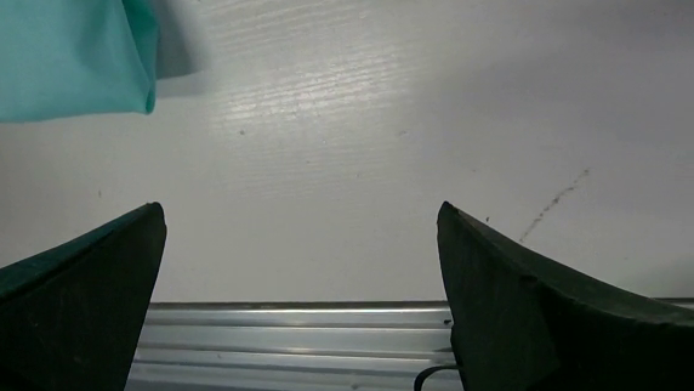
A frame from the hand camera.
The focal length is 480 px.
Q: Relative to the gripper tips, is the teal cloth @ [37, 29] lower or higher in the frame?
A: higher
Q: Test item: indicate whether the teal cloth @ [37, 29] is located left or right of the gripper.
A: left
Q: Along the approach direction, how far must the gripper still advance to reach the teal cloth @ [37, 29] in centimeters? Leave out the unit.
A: 13.8
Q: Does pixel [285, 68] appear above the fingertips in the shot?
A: yes
